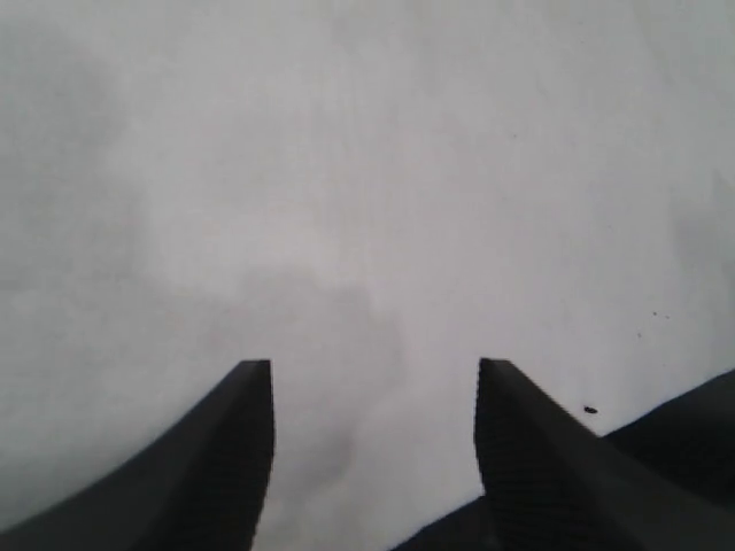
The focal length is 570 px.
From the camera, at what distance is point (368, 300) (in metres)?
0.181

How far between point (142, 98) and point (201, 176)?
2.4 cm

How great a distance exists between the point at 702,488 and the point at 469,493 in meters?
0.173

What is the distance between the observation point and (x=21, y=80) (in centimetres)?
12.9

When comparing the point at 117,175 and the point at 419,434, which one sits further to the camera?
the point at 419,434

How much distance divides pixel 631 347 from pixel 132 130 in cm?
24.7

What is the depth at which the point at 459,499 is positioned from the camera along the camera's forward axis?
19.3 cm

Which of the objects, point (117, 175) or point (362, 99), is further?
point (362, 99)

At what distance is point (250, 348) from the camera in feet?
0.502

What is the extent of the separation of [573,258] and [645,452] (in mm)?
98

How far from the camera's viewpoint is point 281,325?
16.0 cm

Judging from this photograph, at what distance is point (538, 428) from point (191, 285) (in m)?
0.094

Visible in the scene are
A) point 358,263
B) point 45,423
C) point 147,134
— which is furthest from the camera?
point 358,263

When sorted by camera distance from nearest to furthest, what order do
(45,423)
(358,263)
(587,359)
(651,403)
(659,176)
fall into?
(45,423) → (358,263) → (587,359) → (651,403) → (659,176)

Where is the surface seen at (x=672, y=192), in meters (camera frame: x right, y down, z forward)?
(0.182, -0.035, 0.343)

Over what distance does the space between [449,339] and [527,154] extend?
0.099 metres

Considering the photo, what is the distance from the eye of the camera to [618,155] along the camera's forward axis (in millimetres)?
307

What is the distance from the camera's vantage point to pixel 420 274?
19.8 centimetres

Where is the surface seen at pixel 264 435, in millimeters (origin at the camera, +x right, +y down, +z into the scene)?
(-20, 35, 108)

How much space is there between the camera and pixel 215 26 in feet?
0.535

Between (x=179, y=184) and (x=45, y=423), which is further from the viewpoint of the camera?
(x=179, y=184)

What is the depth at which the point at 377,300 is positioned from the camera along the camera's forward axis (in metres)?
0.184

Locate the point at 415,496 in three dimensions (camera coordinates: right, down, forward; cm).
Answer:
(1.5, 7.8, 18.1)
